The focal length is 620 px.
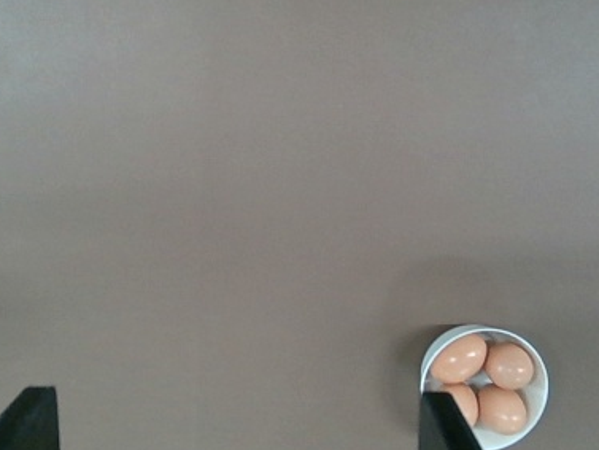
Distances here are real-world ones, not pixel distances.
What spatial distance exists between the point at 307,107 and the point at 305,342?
0.749 feet

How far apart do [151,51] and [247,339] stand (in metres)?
0.29

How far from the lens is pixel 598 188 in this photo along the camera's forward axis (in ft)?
1.96

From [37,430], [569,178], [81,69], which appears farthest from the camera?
[569,178]

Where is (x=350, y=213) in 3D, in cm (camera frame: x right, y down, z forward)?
(4.8, -1.2, 59.1)

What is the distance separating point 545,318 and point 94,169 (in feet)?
1.51

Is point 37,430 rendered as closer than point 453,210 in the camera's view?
Yes

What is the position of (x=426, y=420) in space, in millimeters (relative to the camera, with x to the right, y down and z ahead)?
(29, 45, 146)

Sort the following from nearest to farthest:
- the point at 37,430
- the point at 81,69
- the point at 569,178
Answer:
1. the point at 37,430
2. the point at 81,69
3. the point at 569,178

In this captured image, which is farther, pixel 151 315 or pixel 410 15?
pixel 151 315

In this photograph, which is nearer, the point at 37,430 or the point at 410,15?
the point at 37,430

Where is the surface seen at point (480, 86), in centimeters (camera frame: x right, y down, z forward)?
(17.0, -13.1, 57.4)

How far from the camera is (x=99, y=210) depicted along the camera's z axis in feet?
1.91

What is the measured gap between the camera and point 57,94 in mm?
560

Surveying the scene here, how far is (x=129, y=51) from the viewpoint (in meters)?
0.56

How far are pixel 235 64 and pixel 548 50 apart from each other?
0.964 feet

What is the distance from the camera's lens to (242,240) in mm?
591

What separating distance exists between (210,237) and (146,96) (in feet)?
0.48

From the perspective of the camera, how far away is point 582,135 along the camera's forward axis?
586mm

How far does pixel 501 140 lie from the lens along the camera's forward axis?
1.916 ft

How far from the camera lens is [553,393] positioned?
2.067 feet

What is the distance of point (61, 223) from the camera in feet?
1.91

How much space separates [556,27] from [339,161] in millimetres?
239
